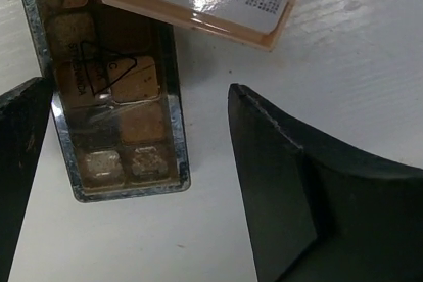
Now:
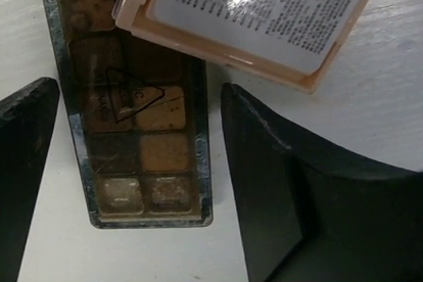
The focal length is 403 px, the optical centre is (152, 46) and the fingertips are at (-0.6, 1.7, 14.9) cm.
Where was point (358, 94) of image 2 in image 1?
[313, 52]
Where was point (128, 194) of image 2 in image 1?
[109, 168]
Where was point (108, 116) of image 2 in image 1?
[85, 90]
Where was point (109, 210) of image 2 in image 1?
[92, 185]
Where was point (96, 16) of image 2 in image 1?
out of view
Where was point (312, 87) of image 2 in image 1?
[270, 45]
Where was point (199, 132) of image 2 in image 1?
[172, 98]
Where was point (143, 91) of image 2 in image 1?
[117, 62]
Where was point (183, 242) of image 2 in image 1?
[164, 209]
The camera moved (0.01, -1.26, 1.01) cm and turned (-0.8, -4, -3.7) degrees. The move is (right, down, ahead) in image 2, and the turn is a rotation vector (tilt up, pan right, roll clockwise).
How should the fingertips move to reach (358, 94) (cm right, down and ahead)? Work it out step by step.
In image 1: (313, 52)
Lens distortion: small
With the camera's turn undone = (313, 52) rotated by (0.8, 4, 3.7) degrees = (346, 58)
Disparity in y = 58 - 94 = -36 px
Pixels from centre = 58 - 46 = 12 px
Depth = (focal length · move down - pixels from centre · move ahead) / disparity = (403 · (-1.26) - 12 · 1.01) / (-36) = (-507.78 - 12.12) / (-36) = -519.9 / (-36) = 14.4 cm
Right of the camera = (x - centre x) · depth / focal length = (358 - 152) · 14.4 / 403 = 7.4 cm
Down from the camera = (y - centre y) · depth / focal length = (94 - 46) · 14.4 / 403 = 1.7 cm
From the fingertips = (right, down, depth) - fingertips = (7.4, 1.7, 14.4) - (-0.6, 1.7, 14.9) = (8.0, 0.0, -0.5) cm
Between the fingers? no
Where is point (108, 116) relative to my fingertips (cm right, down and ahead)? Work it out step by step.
In image 1: (85, 90)
Lens distortion: small
With the camera's turn undone = (85, 90) rotated by (0.8, 4, 3.7) degrees = (111, 80)
Disparity in y = 80 - 116 = -36 px
Pixels from centre = 80 - 46 = 34 px
Depth = (focal length · move down - pixels from centre · move ahead) / disparity = (403 · (-1.26) - 34 · 1.01) / (-36) = (-507.78 - 34.34) / (-36) = -542.12 / (-36) = 15.1 cm
Right of the camera = (x - centre x) · depth / focal length = (108 - 152) · 15.1 / 403 = -1.6 cm
Down from the camera = (y - centre y) · depth / focal length = (116 - 46) · 15.1 / 403 = 2.6 cm
From the fingertips = (right, down, depth) - fingertips = (-1.6, 2.6, 15.1) - (-0.6, 1.7, 14.9) = (-1.0, 0.9, 0.2) cm
Between the fingers? yes
